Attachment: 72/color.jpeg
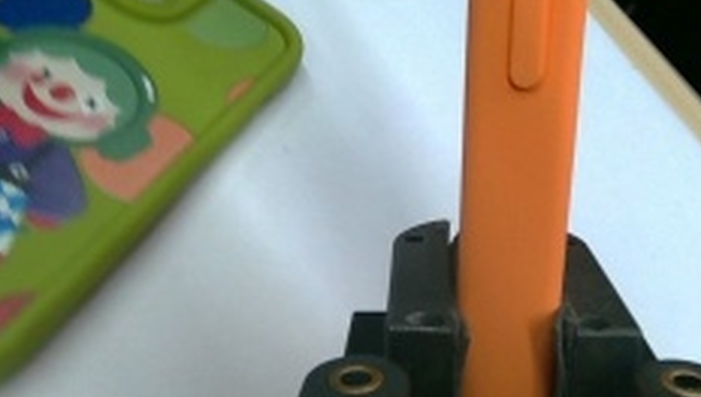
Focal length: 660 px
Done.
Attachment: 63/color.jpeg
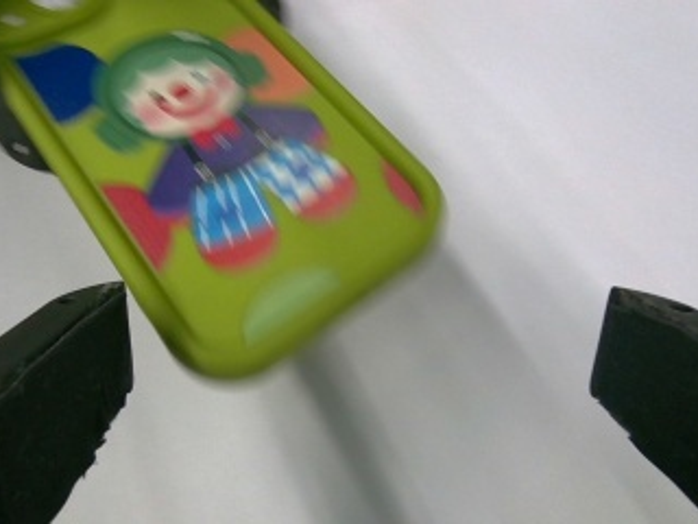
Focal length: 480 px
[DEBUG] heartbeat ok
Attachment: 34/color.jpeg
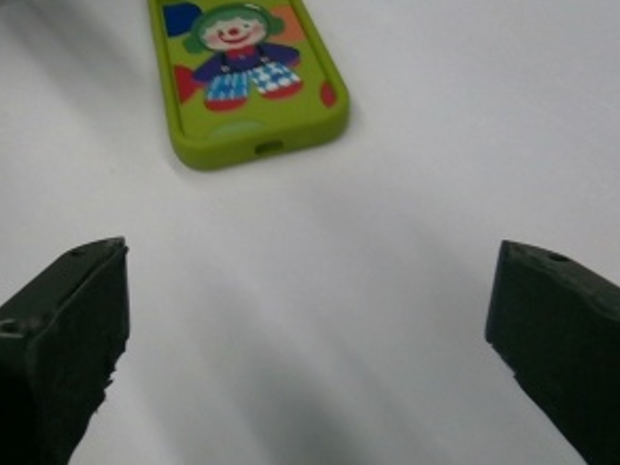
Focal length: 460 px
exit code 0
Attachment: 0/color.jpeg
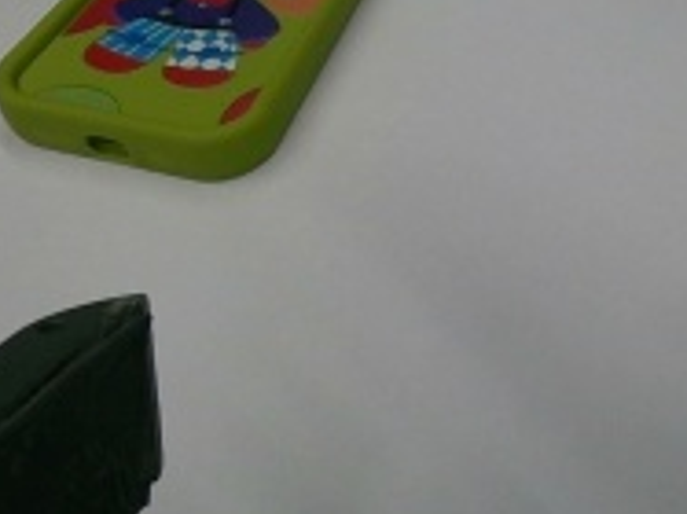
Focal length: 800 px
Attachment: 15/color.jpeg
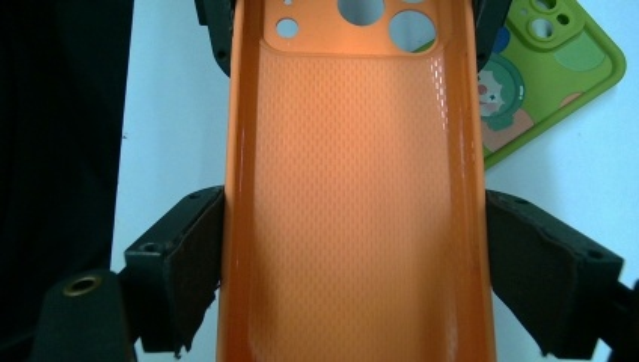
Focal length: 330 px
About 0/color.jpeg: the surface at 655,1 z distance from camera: 22.8 centimetres
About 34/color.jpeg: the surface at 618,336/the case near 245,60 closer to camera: The surface at 618,336
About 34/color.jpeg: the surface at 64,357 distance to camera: 6.7 centimetres
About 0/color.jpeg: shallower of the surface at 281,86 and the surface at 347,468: The surface at 347,468
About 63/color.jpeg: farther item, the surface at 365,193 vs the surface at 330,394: The surface at 330,394
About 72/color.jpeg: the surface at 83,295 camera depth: 14.7 centimetres
